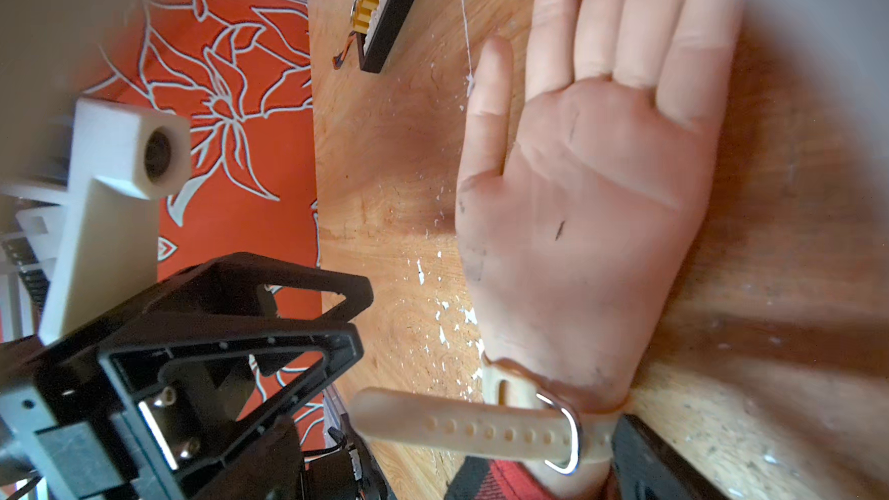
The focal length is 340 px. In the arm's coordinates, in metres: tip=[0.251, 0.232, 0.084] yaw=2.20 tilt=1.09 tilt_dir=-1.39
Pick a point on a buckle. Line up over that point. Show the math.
Buckle: at (574, 427)
Where the gripper would land: (486, 425)
Offset right in the image: about 0.009 m
Offset up in the image: about -0.003 m
Image right, in the arm's axes = (cos(yaw), sin(yaw)) = (cos(2.20), sin(2.20)) = (-0.589, 0.808)
Image up, in the arm's axes = (-sin(yaw), cos(yaw)) = (-0.808, -0.589)
Move = offset right * image right + offset up * image up = 0.009 * (-0.589, 0.808) + (-0.003) * (-0.808, -0.589) = (-0.003, 0.009) m
New position = tip + move = (0.251, 0.232) + (-0.003, 0.009) = (0.248, 0.241) m
Distance to move = sqrt((-0.003)^2 + 0.009^2) = 0.009 m
Lined up already (within 0.02 m)? 0.009 < 0.02, so yes
